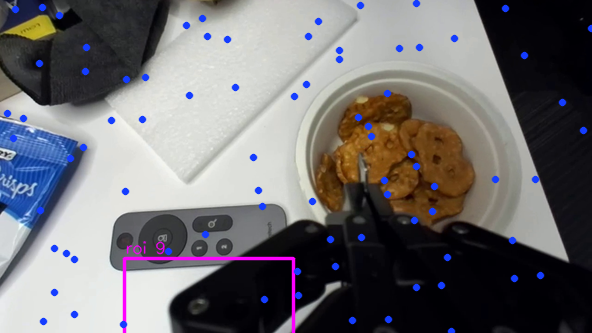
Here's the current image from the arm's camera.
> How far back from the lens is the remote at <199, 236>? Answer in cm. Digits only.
27.5
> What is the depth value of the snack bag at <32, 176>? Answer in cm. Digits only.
27.1
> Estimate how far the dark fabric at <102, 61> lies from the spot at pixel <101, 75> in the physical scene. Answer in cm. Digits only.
1.3
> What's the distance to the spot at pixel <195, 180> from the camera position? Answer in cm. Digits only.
29.4
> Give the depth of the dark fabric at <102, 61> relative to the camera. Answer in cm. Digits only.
29.5
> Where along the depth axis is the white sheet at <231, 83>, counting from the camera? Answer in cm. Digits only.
31.5
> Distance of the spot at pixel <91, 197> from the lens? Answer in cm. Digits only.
29.0
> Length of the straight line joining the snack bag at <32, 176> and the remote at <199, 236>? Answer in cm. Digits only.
14.1
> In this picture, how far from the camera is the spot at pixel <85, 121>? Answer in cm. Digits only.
31.4
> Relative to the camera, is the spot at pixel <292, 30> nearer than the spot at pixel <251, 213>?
no
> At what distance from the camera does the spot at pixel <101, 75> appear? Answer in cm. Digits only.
29.2
